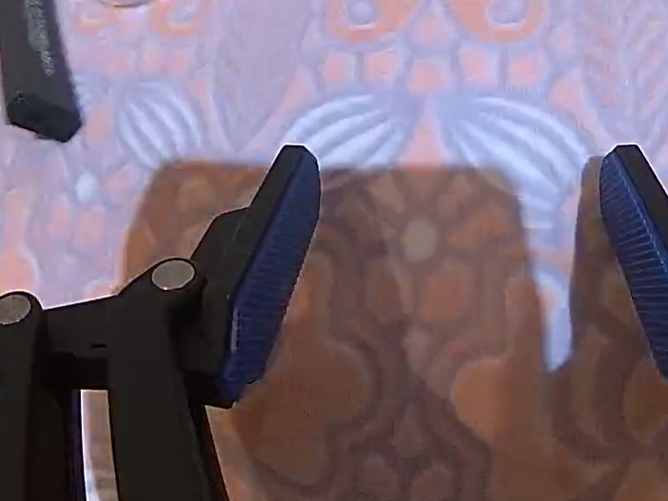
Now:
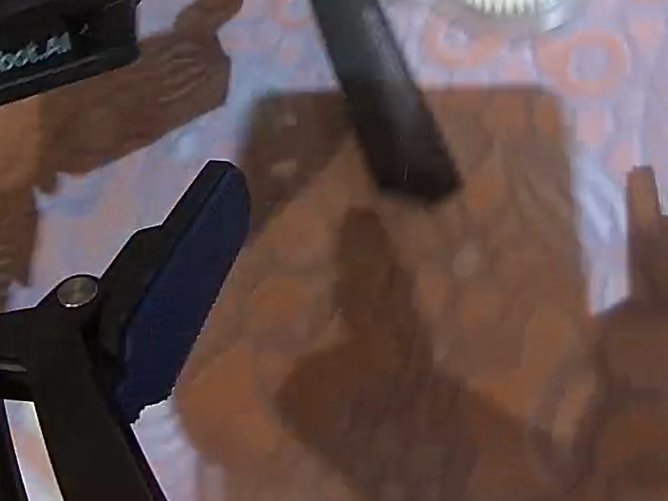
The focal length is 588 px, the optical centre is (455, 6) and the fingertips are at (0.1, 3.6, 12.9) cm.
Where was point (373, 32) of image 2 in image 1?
[27, 15]
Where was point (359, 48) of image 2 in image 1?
[10, 21]
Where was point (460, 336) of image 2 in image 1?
[76, 249]
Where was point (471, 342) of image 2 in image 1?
[83, 254]
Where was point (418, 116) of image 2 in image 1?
[56, 75]
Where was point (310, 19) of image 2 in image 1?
out of view
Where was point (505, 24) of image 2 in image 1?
out of view
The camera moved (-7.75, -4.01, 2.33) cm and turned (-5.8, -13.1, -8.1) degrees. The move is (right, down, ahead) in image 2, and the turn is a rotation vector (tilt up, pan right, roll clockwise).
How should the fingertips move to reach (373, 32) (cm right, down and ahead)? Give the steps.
Match in image 1: (27, 15)
Lens distortion: too large to triangulate
Depth by eye ≈ 15.4 cm
Right of the camera = (x − centre x) × depth ÷ focal length = (373 − 455) × 15.4 ÷ 588 = -2.1 cm
Down from the camera = (y − centre y) × depth ÷ focal length = (32 − 6) × 15.4 ÷ 588 = 0.7 cm
Offset = (right, down, depth) − fingertips = (-2.1, 0.7, 15.4) − (0.1, 3.6, 12.9) = (-2.2, -2.9, 2.5) cm
If I closed now, would that point be between the fingertips? no
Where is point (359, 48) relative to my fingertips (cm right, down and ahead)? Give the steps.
Match in image 1: (10, 21)
Lens distortion: too large to triangulate
Depth by eye ≈ 15.0 cm
Right of the camera = (x − centre x) × depth ÷ focal length = (359 − 455) × 15.0 ÷ 588 = -2.4 cm
Down from the camera = (y − centre y) × depth ÷ focal length = (48 − 6) × 15.0 ÷ 588 = 1.1 cm
Offset = (right, down, depth) − fingertips = (-2.4, 1.1, 15.0) − (0.1, 3.6, 12.9) = (-2.5, -2.5, 2.1) cm
If I closed now, would that point be between the fingertips? no
